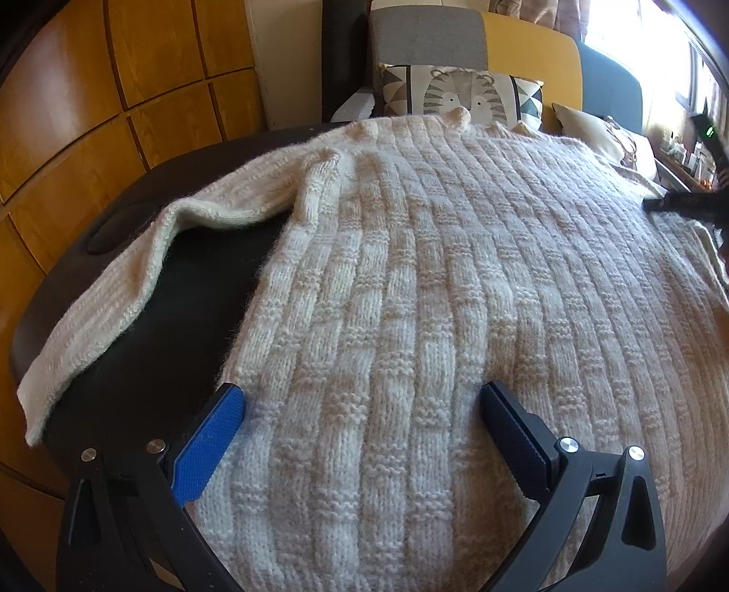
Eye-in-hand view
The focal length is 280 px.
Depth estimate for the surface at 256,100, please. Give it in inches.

It's 36.3 in away.

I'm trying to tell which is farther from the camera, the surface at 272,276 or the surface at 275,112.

The surface at 275,112 is further away.

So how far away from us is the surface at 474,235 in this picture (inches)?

About 6.2 in from the camera.

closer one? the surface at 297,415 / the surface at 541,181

The surface at 297,415 is closest.

